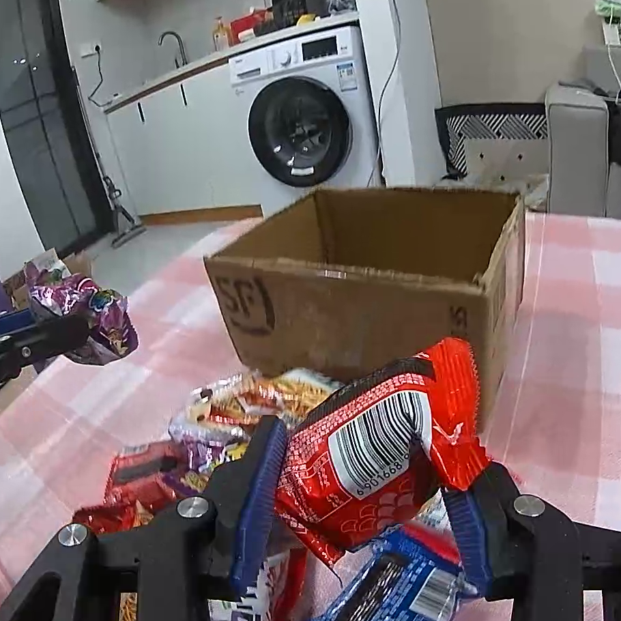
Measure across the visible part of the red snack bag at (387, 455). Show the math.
Physical span ≈ 3.9 cm
Opposite edges: (347, 384), (418, 509)
Apparent span = sqrt((418 - 347)^2 + (509 - 384)^2) = 144 px
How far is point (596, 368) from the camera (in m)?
0.317
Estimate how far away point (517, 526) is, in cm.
6.9
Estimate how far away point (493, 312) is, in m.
0.235
